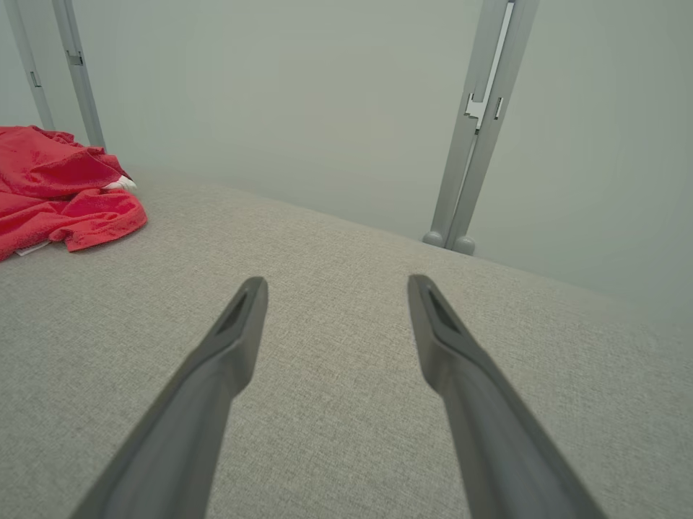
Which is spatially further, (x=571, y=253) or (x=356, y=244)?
(x=571, y=253)

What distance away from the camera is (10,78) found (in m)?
0.655

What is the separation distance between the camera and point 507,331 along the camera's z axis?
277 mm

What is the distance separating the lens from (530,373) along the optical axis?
0.796 ft

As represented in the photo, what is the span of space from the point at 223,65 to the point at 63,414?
670 millimetres

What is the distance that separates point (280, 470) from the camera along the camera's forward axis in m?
0.172

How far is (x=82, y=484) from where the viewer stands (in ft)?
0.512

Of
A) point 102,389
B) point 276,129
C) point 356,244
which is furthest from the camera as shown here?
point 276,129

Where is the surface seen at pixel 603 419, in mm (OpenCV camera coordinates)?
(156, 97, 220)

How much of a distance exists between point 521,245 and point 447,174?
17.9 cm

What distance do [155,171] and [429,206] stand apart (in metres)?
0.458

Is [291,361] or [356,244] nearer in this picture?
[291,361]

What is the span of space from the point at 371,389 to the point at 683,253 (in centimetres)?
59.9

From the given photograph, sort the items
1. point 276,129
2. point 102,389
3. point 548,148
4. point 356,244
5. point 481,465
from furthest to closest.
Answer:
1. point 276,129
2. point 548,148
3. point 356,244
4. point 102,389
5. point 481,465

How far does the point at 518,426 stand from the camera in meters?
0.066

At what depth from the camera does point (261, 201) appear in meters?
0.452

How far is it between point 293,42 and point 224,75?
165 mm

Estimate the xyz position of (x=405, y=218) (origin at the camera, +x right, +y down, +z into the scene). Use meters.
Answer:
(0.111, -0.078, 0.681)

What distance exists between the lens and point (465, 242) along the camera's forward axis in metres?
0.663

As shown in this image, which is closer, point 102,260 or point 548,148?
point 102,260

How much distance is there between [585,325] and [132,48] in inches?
36.32

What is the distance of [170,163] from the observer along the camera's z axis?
2.699ft

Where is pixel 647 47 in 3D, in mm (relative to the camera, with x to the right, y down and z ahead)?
(385, -272, 455)
